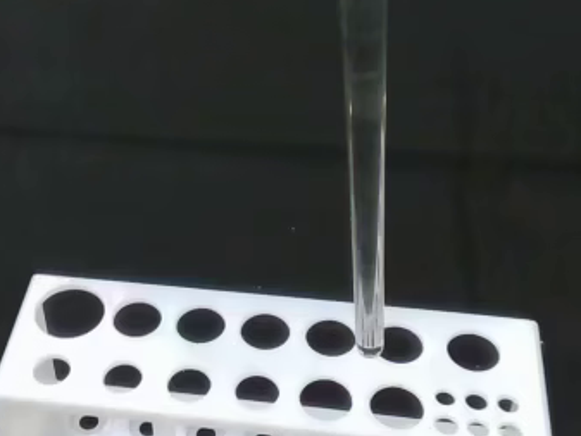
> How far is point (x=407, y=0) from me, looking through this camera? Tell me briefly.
The depth of point (x=407, y=0) is 816 millimeters.
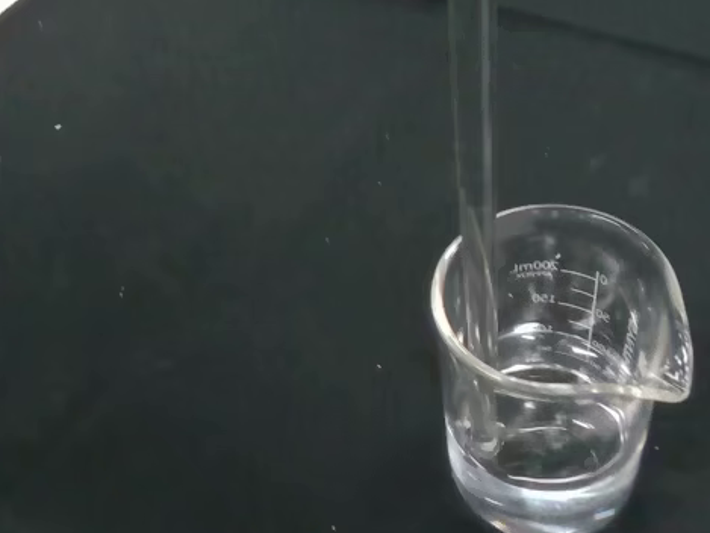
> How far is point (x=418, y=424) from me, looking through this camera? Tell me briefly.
The depth of point (x=418, y=424) is 347 millimeters.
